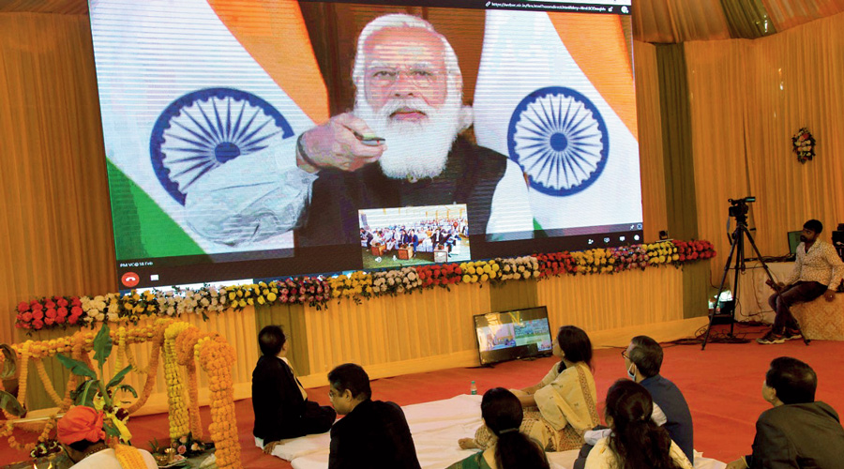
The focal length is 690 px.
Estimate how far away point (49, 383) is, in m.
4.496
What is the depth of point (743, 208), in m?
7.301
